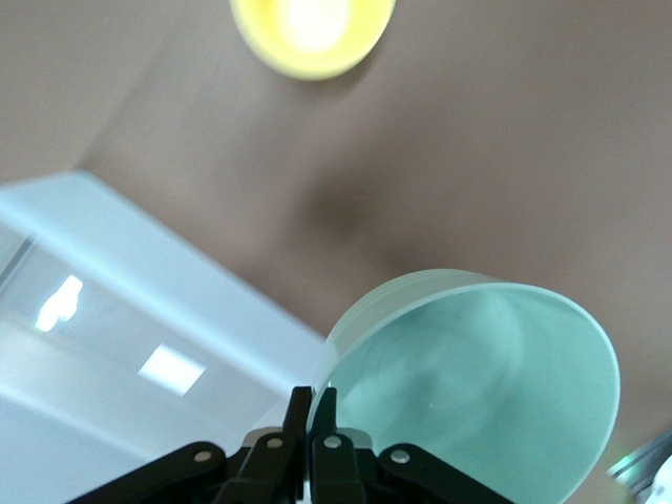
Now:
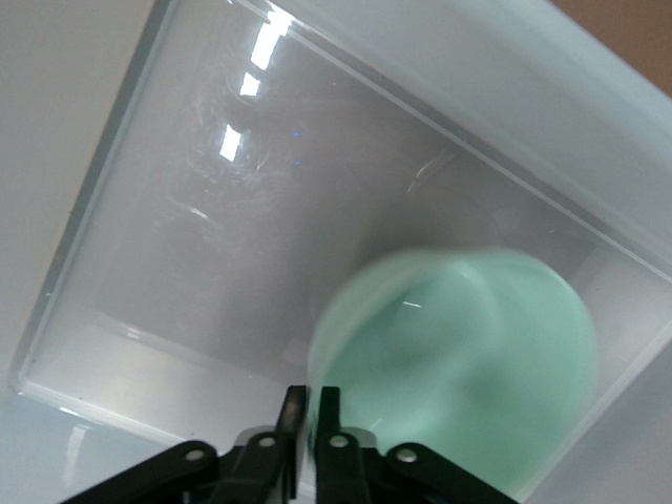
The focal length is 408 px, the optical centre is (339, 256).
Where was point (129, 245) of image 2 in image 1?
[27, 305]
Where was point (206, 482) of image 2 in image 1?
on the gripper
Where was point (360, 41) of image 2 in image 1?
[167, 231]
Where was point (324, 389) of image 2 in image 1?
on the gripper
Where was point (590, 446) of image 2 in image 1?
hidden
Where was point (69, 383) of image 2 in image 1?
out of view
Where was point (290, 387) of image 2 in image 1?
on the gripper
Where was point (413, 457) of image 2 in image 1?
on the gripper
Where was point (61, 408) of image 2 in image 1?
out of view
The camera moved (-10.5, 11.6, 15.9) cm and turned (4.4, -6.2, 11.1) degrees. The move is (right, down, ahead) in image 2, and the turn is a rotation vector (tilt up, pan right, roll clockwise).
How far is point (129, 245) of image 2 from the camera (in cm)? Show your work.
Match in image 1: (27, 305)
Lens distortion: small
Without the rotation = (27, 305) rotated by (-4.4, 6.2, -11.1) degrees = (104, 385)
Disparity in y = 385 - 245 = 140 px
Pixels from centre = 385 - 256 = 129 px
Depth = (focal length * move down - pixels from centre * move ahead) / disparity = (408 * 11.6 - 129 * 15.9) / 140 = (4732.8 - 2051.1) / 140 = 2681.7 / 140 = 19.2 cm
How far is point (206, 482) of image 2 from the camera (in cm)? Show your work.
Match in image 1: it moves with the camera, so can't triangulate
Depth ≈ 10.7 cm
